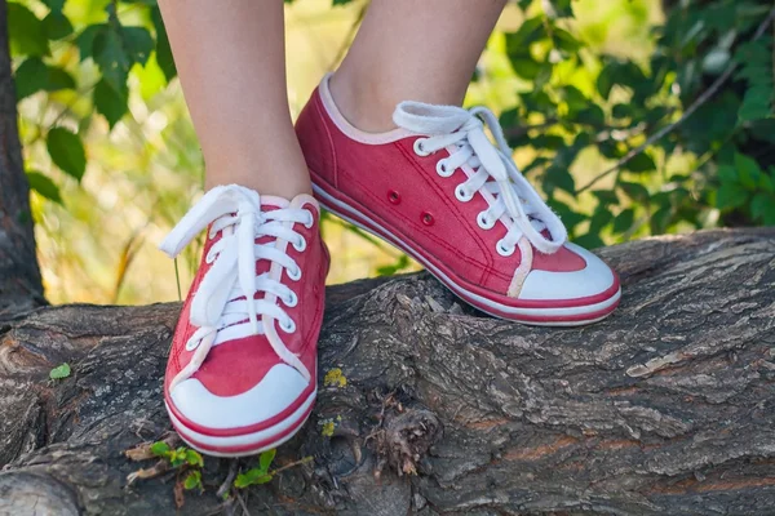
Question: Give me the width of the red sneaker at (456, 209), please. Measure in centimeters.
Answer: ~9.5 centimetres.

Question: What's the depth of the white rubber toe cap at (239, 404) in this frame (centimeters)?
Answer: ~74.6 centimetres.

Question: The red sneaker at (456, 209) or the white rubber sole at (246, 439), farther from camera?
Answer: The red sneaker.

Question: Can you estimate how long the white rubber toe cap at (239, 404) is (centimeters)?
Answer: ~7.4 centimetres.

